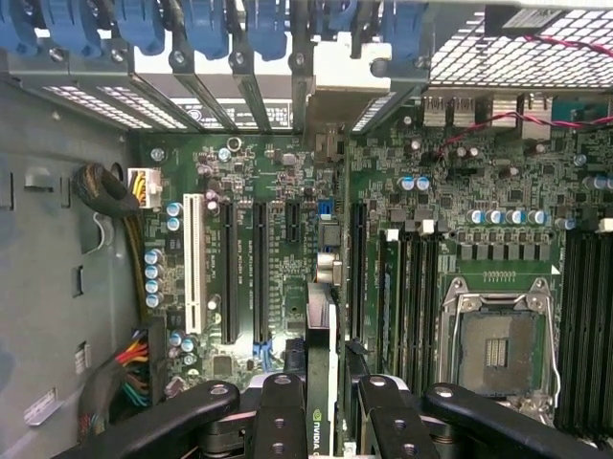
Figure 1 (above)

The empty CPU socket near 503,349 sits 0.250 meters from the camera.
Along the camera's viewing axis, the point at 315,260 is 0.242 meters out.
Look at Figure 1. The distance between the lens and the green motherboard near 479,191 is 0.243 meters.
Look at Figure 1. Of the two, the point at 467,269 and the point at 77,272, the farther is the point at 467,269.
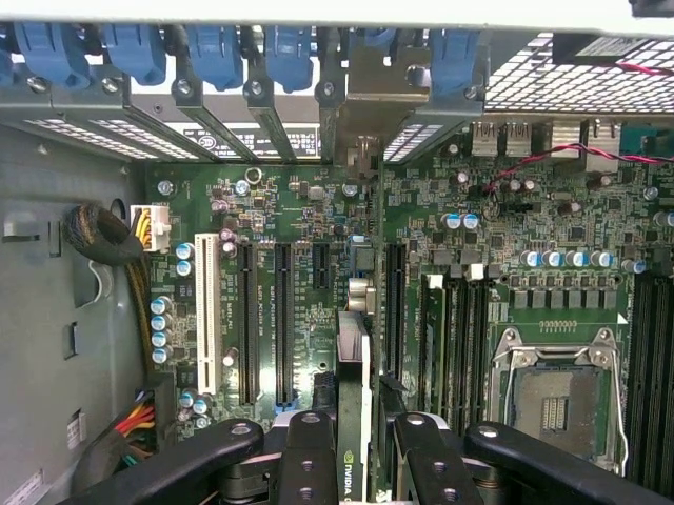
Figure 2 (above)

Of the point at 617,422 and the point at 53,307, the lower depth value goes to the point at 53,307.
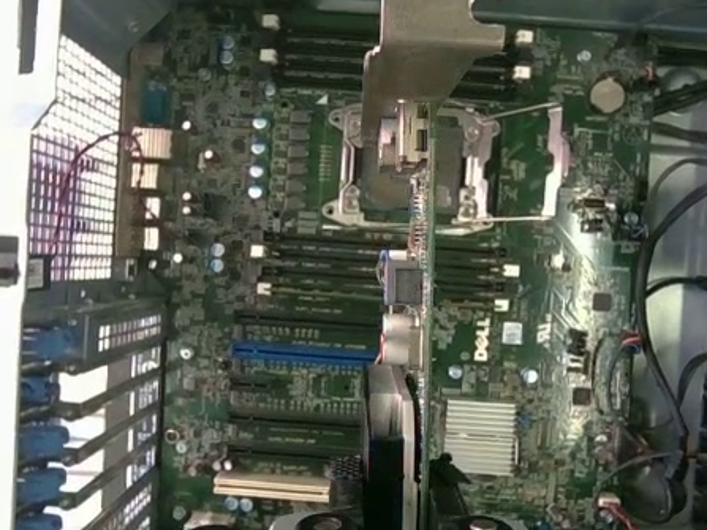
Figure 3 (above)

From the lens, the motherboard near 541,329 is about 0.373 meters away.
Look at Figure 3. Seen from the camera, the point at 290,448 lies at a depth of 0.379 meters.
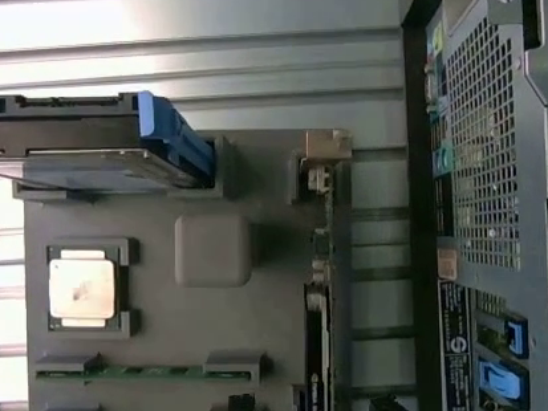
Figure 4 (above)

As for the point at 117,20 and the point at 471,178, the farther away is the point at 117,20.
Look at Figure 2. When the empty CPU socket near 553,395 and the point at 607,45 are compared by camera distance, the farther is the empty CPU socket near 553,395.
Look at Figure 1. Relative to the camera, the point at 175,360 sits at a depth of 0.243 meters.
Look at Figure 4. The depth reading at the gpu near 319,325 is 0.266 meters.
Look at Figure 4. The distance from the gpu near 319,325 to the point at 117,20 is 0.248 meters.
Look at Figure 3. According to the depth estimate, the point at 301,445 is 0.379 meters from the camera.
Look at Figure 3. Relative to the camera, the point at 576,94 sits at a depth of 0.372 meters.
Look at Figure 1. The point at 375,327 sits 0.247 meters from the camera.
